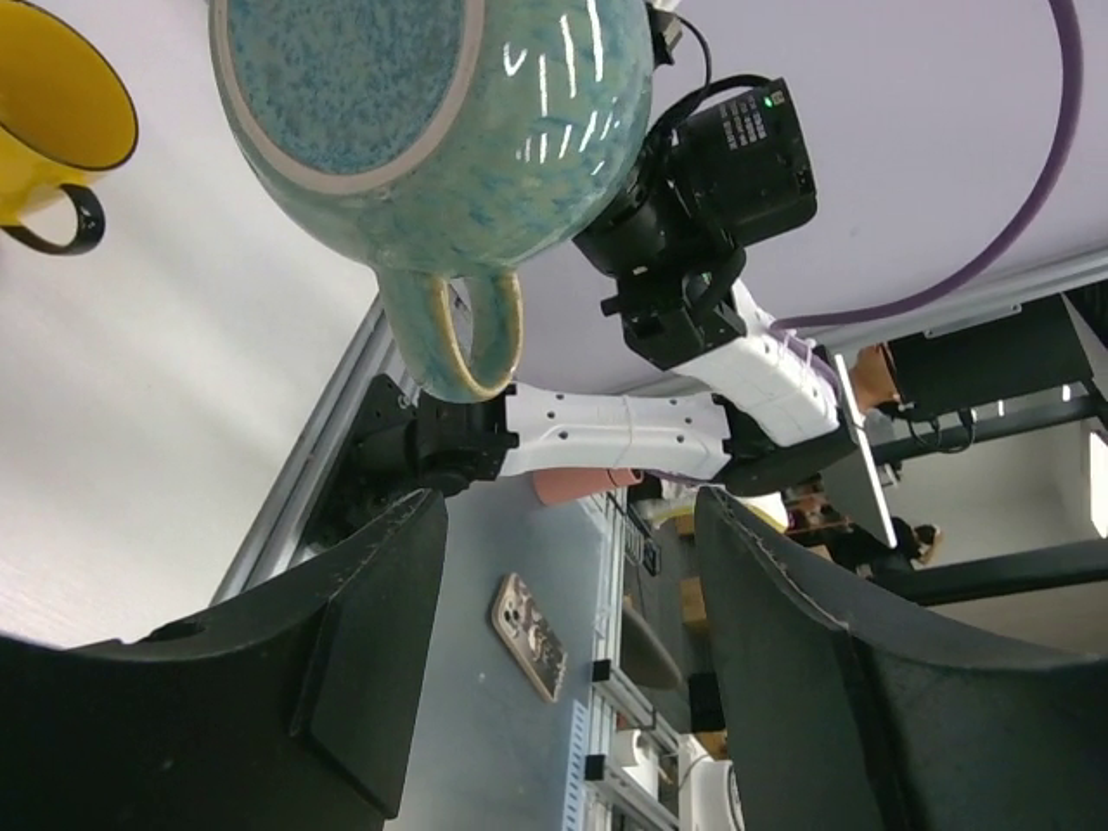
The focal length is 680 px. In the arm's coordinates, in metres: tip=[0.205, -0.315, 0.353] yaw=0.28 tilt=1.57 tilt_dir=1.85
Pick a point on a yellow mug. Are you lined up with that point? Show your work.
Yellow mug: at (66, 108)
Spot straight below the gripper: left of the image
Gap right in the image ≈ -0.095 m (measured in the arm's xy plane; from this camera angle, the point appears right of the landing spot)
Gap up in the image ≈ 0.296 m
Image right, in the arm's axes = (cos(yaw), sin(yaw)) = (cos(0.28), sin(0.28)) = (0.961, 0.276)
Image up, in the arm's axes = (-sin(yaw), cos(yaw)) = (-0.276, 0.961)
Move = gap right · image right + gap up · image up = -0.095 · (0.961, 0.276) + 0.296 · (-0.276, 0.961) = (-0.173, 0.258) m
Goal = tip + move = (0.205, -0.315) + (-0.173, 0.258) = (0.032, -0.057) m
Distance to move = √((-0.173)² + 0.258²) = 0.311 m
Lined up (within 0.02 m)? 0.311 ≥ 0.02, so no
